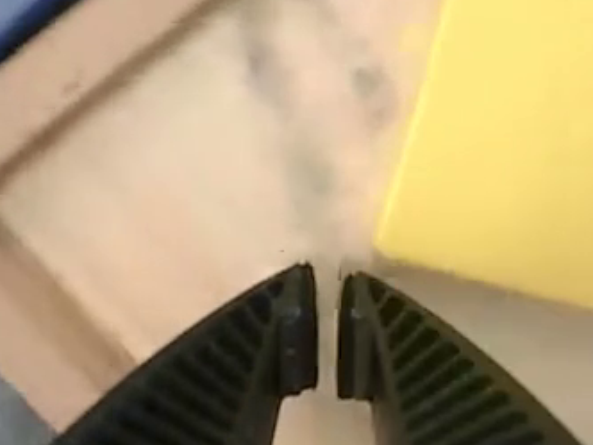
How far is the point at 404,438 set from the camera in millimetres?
95

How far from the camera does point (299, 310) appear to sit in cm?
11.5

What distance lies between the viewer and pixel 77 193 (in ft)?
0.426

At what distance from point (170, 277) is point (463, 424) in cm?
5.7

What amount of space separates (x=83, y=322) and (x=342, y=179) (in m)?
0.047

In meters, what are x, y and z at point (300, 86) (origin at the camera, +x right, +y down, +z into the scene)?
(0.001, -0.021, 0.124)

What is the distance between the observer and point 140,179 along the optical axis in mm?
129

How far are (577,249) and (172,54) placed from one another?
0.230 ft

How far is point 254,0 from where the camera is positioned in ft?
0.396

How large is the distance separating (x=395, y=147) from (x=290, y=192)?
18mm

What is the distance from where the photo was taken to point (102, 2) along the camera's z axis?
118 mm

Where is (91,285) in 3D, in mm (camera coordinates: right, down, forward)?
(-32, 10, 134)

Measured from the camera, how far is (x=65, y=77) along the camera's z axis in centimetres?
12.1

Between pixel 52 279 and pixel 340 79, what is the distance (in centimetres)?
5.6

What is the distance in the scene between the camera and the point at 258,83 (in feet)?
0.407

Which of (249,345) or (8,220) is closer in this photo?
(249,345)

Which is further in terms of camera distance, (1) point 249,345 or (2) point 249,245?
(2) point 249,245

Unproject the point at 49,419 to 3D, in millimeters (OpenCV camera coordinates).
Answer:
(-38, 30, 134)

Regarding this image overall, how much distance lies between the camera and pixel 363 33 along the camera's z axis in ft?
0.397
